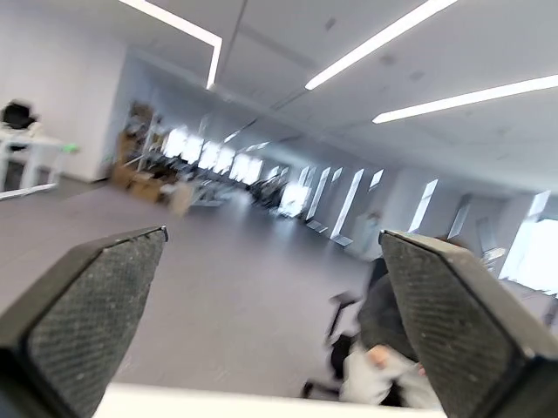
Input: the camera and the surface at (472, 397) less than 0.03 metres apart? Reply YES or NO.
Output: NO
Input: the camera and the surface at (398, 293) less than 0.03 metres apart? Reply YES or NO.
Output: NO
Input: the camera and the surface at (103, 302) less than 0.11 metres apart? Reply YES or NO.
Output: YES
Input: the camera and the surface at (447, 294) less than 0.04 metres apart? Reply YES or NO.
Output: NO
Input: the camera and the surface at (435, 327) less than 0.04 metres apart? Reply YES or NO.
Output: NO
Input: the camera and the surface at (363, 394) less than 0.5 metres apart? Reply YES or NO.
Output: NO
